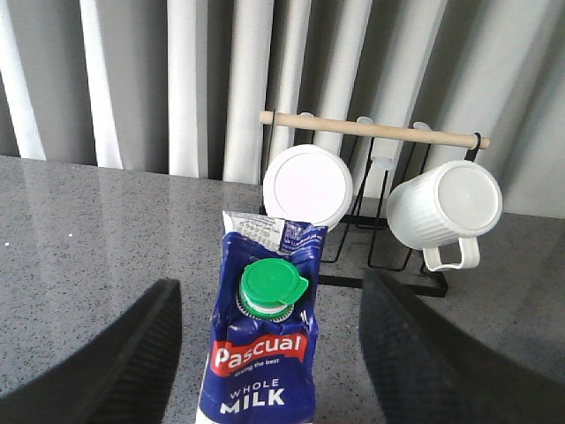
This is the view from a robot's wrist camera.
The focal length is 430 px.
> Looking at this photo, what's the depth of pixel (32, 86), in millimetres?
Roughly 585 millimetres from the viewpoint.
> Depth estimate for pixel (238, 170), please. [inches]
Somewhere near 25.6 inches.
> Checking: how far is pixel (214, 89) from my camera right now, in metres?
It's 0.600 metres away.
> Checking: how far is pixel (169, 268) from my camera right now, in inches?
19.4 inches from the camera.
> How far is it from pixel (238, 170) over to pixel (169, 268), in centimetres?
Just about 20.7 centimetres.
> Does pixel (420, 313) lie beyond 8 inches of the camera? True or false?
False
